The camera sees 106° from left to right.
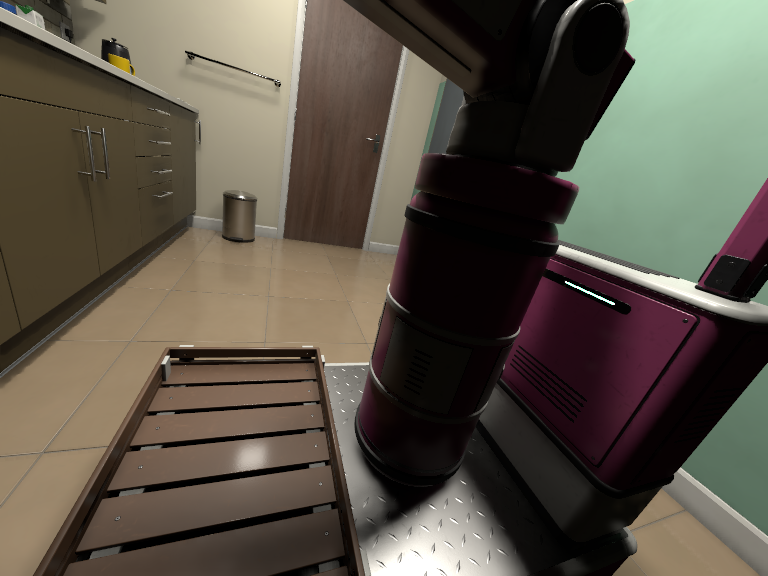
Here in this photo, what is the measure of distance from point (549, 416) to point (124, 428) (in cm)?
69.1

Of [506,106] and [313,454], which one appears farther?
[313,454]

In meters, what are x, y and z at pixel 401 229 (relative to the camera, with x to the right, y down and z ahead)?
(0.186, -0.620, 3.065)

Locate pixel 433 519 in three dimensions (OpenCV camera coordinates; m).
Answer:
(0.082, 0.381, 0.476)

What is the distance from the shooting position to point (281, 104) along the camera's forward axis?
7.566 feet

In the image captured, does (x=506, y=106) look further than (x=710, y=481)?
No

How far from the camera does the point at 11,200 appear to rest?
720 millimetres

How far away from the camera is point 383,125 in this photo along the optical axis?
8.535 feet

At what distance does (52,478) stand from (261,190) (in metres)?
2.294

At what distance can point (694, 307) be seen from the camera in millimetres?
349

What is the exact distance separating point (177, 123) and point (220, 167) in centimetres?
54.3

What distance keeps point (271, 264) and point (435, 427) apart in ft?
6.164

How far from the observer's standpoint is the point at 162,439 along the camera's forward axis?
1.585 ft

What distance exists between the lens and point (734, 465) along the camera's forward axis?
83.0cm

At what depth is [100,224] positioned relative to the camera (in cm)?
109.8

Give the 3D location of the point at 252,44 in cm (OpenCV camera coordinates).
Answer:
(-95.9, -177.6, 210.8)

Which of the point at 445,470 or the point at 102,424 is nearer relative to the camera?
the point at 445,470

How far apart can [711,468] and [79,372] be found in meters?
1.937

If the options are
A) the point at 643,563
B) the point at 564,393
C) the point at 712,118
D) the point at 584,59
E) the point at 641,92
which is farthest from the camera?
the point at 641,92

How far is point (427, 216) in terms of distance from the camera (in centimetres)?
37.7

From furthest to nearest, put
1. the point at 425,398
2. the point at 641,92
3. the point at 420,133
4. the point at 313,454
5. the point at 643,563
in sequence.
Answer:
1. the point at 420,133
2. the point at 641,92
3. the point at 643,563
4. the point at 313,454
5. the point at 425,398

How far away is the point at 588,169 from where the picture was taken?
1289 millimetres

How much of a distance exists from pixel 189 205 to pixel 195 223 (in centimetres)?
26.9
